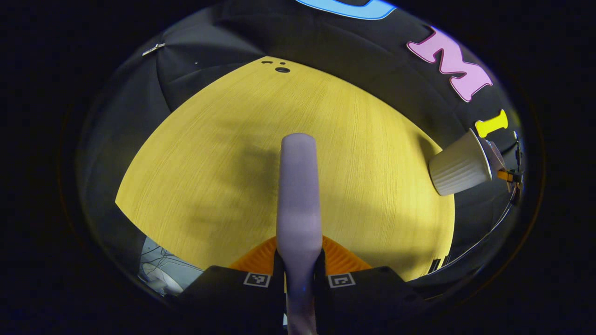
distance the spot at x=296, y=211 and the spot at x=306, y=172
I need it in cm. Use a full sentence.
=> As the crow flies, the spot at x=296, y=211 to the spot at x=306, y=172 is 4.1 cm.
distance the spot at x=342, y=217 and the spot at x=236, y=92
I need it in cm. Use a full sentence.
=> As the crow flies, the spot at x=342, y=217 to the spot at x=236, y=92 is 41.0 cm.
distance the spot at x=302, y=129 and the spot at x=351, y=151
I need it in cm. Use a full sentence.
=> As the crow flies, the spot at x=302, y=129 to the spot at x=351, y=151 is 12.3 cm.
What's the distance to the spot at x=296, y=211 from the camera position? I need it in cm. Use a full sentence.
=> In this image, the depth of the spot at x=296, y=211 is roughly 11.5 cm.
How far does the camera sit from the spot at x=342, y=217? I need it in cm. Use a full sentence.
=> In this image, the depth of the spot at x=342, y=217 is roughly 25.2 cm.
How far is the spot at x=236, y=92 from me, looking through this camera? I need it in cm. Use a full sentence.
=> From the lens, the spot at x=236, y=92 is about 31.3 cm away.
